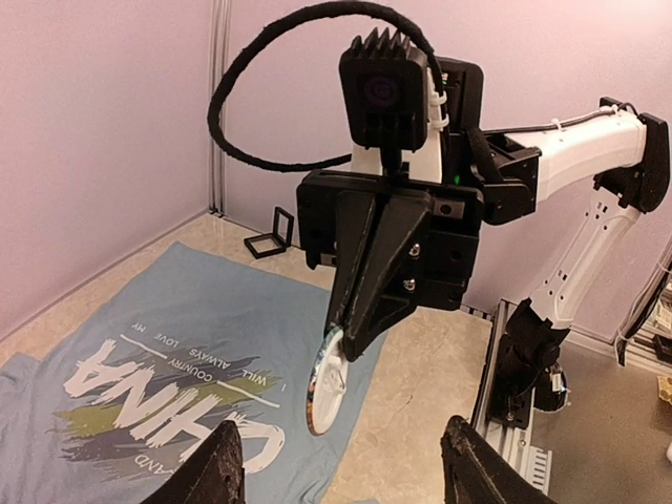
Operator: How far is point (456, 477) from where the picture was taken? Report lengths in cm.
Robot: 8.0 centimeters from the camera.
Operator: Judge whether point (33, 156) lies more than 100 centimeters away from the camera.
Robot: no
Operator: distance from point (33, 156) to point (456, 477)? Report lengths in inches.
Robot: Close to 26.9 inches.
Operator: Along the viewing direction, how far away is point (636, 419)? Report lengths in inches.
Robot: Around 18.2 inches.
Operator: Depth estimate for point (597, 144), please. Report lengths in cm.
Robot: Around 27.5 centimeters.
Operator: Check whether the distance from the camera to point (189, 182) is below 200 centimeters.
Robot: yes
